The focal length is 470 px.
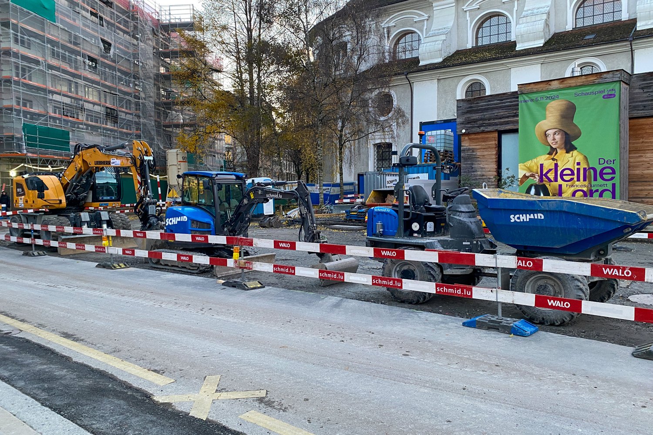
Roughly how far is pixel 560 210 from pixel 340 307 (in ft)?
10.9

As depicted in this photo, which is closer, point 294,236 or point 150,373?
point 150,373

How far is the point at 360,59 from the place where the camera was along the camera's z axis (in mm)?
26125

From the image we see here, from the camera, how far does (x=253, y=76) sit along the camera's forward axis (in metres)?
29.1

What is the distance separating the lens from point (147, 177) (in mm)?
13625

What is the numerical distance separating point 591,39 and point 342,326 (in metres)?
25.8

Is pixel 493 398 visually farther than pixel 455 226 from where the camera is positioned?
No

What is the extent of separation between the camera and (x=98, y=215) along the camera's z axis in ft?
51.3

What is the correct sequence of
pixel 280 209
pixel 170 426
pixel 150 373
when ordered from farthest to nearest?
pixel 280 209, pixel 150 373, pixel 170 426

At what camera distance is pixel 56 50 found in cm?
2825

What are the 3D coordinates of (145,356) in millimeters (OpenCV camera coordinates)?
(-1915, 1477, 4992)

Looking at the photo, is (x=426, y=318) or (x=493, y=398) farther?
(x=426, y=318)

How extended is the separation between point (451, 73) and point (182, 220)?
23.5 metres

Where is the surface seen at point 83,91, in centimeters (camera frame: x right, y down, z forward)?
(-1576, -820, 3056)

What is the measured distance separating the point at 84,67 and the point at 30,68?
4.02 metres

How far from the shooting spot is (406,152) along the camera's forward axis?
7445 millimetres

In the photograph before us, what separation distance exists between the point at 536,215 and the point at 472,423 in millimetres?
3502

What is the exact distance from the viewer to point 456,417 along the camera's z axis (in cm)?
363

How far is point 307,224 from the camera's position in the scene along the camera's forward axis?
30.7 ft

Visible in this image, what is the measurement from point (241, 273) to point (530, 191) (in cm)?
580

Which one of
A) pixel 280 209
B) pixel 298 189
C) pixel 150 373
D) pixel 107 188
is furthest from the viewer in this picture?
pixel 280 209

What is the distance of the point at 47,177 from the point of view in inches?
592

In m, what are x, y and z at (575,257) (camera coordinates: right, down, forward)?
(3.31, 0.53, 6.27)
